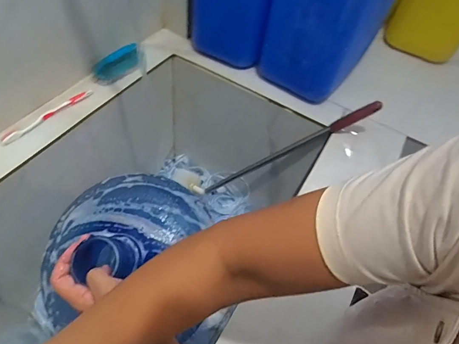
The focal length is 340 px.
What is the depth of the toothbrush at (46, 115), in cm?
62.6
